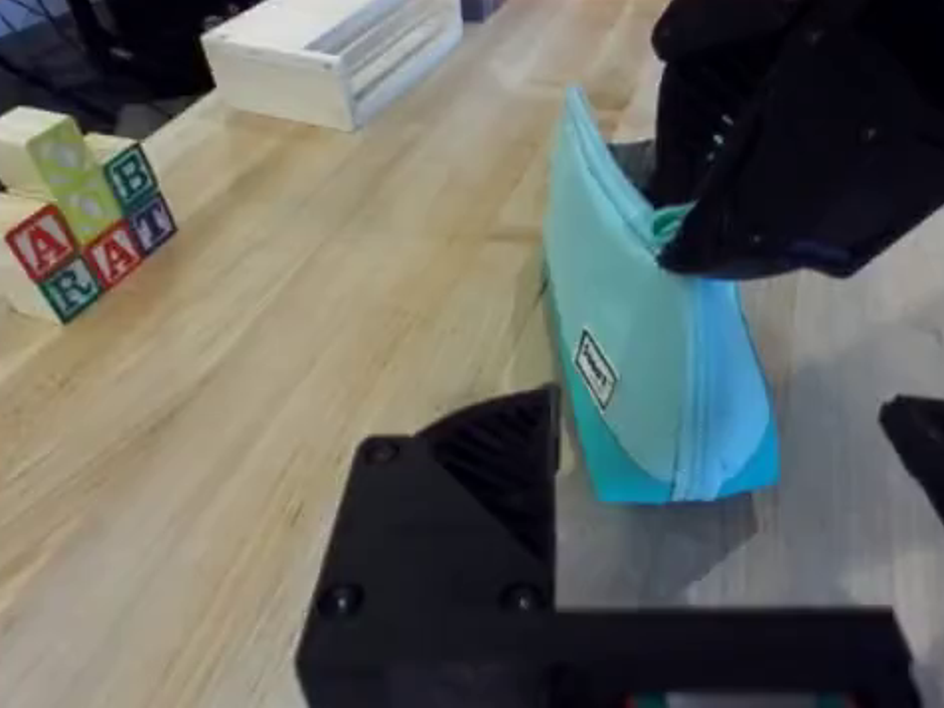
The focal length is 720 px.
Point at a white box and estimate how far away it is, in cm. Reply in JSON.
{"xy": [316, 58], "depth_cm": 48.8}
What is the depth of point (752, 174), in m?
0.176
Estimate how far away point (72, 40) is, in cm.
244.6
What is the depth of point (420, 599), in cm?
12.3
